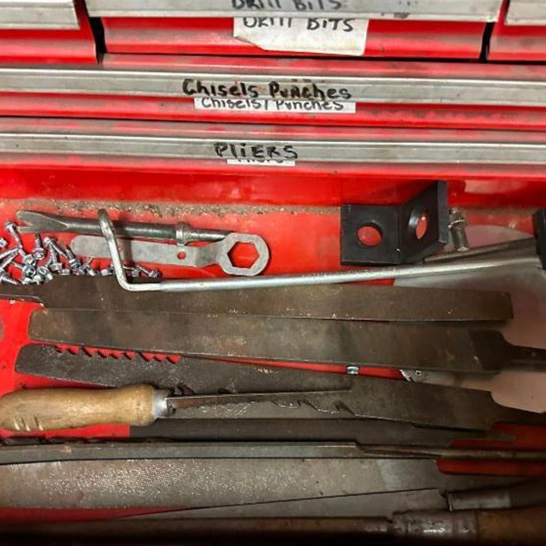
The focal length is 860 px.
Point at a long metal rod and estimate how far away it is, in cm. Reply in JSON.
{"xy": [303, 277], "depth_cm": 58.1}
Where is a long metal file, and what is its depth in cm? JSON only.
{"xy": [303, 342], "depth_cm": 57.6}
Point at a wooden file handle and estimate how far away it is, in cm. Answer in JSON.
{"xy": [499, 530], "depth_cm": 52.7}
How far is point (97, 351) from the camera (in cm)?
58.9
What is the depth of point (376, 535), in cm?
54.8
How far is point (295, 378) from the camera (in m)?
0.577
